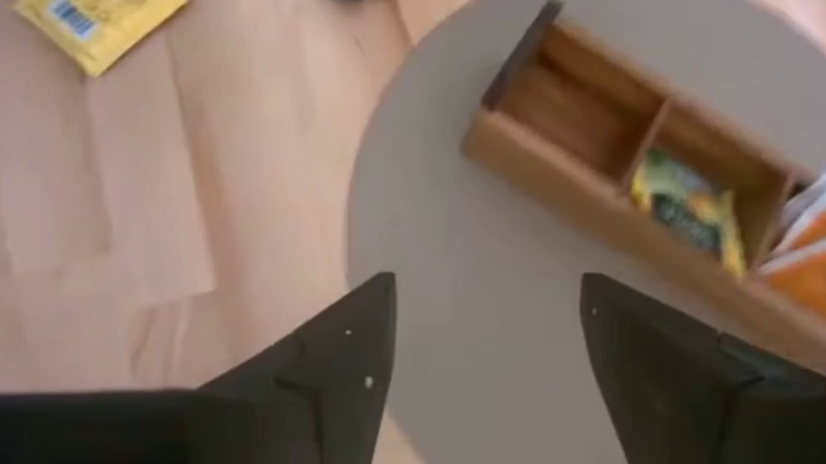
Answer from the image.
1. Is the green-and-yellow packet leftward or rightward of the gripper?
right
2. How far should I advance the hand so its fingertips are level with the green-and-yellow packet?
5.4 inches
